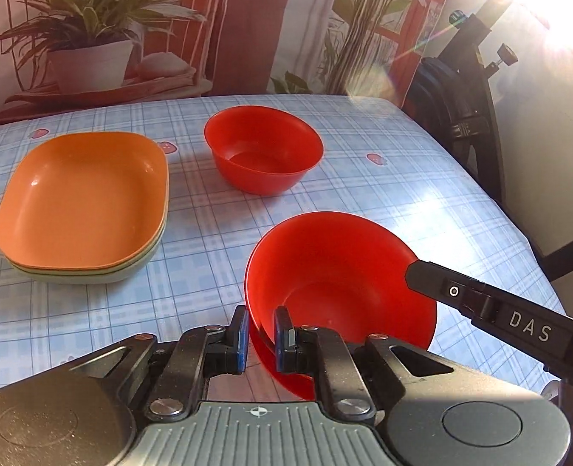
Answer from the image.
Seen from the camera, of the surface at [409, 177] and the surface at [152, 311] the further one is the surface at [409, 177].
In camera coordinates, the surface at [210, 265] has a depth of 239 mm.
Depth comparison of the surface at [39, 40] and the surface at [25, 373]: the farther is the surface at [39, 40].
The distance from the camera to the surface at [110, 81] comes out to 403 mm.
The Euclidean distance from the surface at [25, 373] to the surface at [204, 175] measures 235 mm.
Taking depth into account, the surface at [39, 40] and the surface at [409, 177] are 552 mm apart.
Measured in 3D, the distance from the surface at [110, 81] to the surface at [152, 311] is 396 mm.
